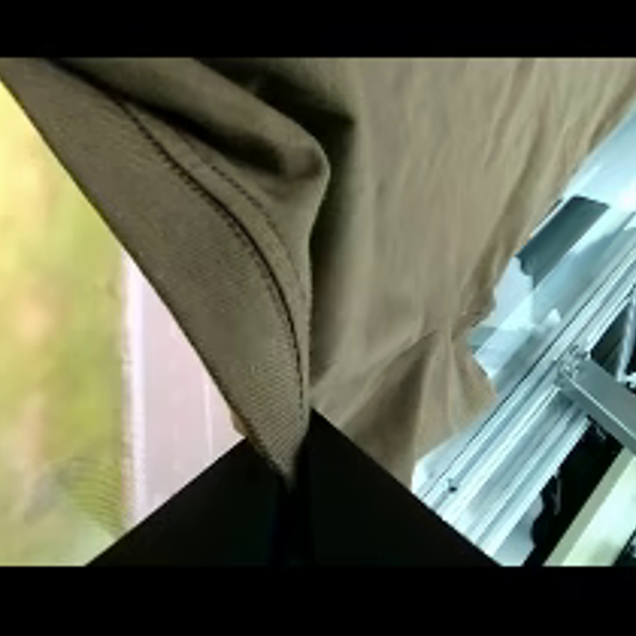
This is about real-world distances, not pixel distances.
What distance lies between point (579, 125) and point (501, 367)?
0.170 metres

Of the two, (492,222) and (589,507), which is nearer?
(492,222)

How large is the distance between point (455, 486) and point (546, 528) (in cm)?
29.8

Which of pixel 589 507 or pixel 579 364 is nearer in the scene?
pixel 579 364

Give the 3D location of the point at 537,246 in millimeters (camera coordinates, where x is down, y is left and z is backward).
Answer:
(-49, -152, -509)

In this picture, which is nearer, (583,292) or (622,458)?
(583,292)

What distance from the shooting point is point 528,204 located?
44.8 centimetres

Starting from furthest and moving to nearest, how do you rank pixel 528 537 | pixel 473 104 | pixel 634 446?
pixel 528 537 > pixel 634 446 > pixel 473 104

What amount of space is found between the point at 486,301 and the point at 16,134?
33.4 cm

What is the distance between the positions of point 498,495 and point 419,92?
1.314 ft

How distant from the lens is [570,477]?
0.735 m

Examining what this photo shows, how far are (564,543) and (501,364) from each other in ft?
1.182

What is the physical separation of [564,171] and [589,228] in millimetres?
80

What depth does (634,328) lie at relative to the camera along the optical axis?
0.666 m

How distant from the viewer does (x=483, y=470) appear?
0.523 meters

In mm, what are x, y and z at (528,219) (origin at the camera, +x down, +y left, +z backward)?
(-61, -130, -454)

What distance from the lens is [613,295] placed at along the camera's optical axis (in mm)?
613

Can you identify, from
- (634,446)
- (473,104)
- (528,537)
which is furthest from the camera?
(528,537)

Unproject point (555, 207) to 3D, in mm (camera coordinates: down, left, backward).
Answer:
(-78, -167, -518)

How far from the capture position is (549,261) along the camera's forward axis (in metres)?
0.513

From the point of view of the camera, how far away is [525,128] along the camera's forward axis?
1.340 feet

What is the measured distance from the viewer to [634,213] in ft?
1.969

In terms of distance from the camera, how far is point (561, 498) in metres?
0.747
